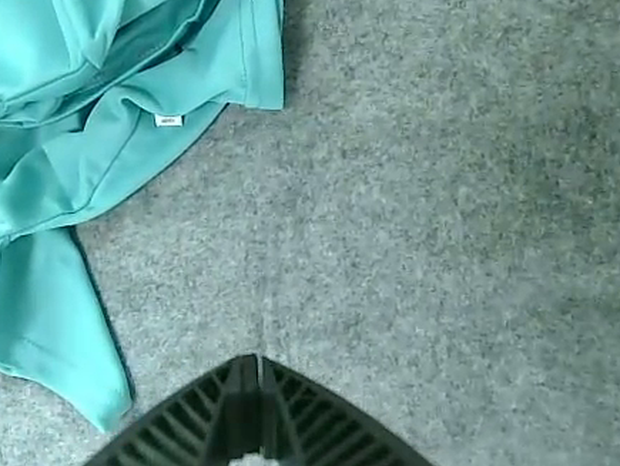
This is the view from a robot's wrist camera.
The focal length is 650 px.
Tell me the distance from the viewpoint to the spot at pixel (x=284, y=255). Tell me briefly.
The camera is separated from the spot at pixel (x=284, y=255) by 25.3 cm.

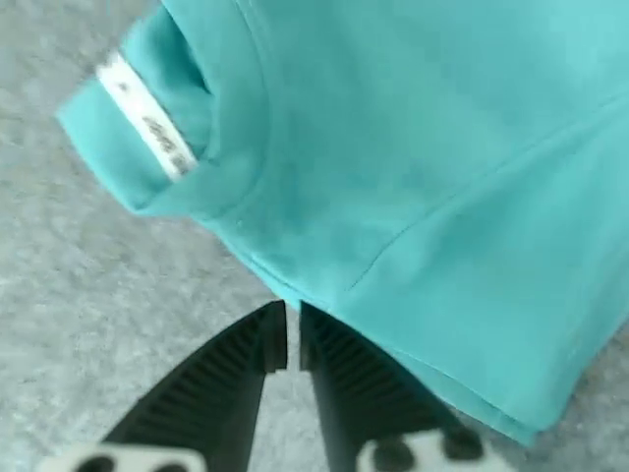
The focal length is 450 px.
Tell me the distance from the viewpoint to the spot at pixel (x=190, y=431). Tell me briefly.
The camera is separated from the spot at pixel (x=190, y=431) by 8.4 cm.

